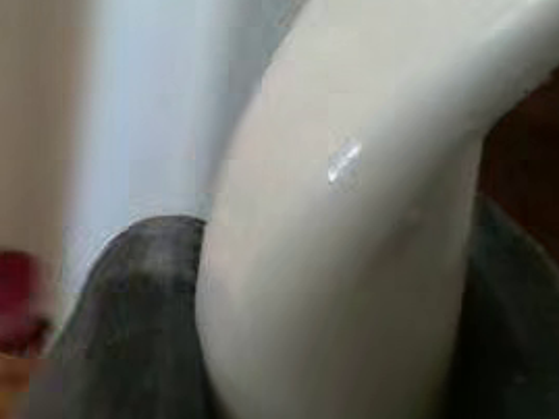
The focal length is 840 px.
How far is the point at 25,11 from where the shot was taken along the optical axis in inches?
36.88

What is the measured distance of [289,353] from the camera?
0.059 metres

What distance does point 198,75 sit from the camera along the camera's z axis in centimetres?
64.3

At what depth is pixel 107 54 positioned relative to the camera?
34.69 inches

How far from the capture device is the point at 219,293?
0.061 meters

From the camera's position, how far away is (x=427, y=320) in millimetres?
60

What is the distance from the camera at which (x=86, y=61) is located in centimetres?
98.3
